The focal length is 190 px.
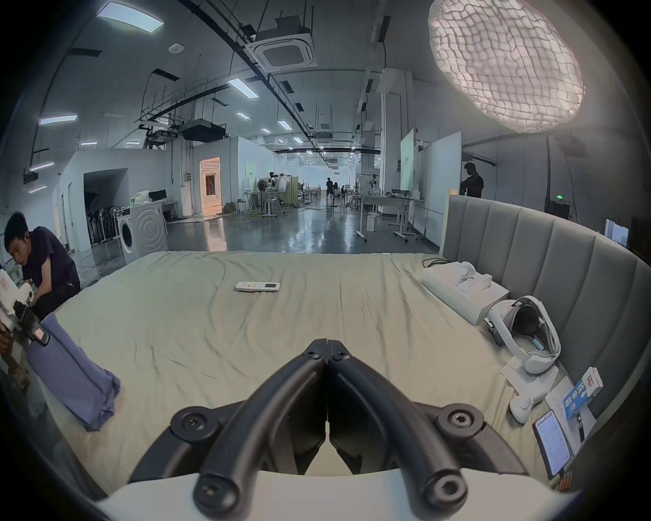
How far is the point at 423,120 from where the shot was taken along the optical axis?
183.32 inches

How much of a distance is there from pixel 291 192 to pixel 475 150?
7015 millimetres

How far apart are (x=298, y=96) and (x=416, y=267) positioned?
7480 millimetres

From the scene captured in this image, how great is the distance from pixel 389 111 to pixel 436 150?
11.277 ft

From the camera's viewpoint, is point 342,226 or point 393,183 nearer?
point 342,226

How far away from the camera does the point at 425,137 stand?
4857 millimetres

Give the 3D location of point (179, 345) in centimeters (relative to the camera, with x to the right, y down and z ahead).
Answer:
(-36.1, 21.0, 35.9)

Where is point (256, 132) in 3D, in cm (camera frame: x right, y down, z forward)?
(-277.0, -512.1, 632.9)

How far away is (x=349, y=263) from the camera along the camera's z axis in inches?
35.53

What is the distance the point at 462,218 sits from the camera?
0.768 metres

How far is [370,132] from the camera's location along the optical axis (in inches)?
239.83

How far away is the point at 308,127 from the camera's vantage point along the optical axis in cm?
644.5

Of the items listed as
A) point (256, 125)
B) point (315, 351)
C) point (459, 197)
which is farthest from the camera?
point (256, 125)

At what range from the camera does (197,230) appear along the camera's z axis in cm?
424.4

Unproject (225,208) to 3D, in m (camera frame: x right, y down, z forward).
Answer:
(-3.644, -1.906, 6.335)

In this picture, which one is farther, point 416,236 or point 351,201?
point 351,201

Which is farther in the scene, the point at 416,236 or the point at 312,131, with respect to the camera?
the point at 312,131

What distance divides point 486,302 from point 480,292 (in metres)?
0.067

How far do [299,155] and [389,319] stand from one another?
7.438 metres

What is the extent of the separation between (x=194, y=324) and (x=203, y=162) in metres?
8.225

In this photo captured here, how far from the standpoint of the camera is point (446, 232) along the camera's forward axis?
0.943 m

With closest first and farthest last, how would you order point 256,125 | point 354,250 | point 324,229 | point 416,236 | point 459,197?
point 459,197 → point 354,250 → point 416,236 → point 324,229 → point 256,125

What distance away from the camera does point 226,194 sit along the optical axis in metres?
6.397
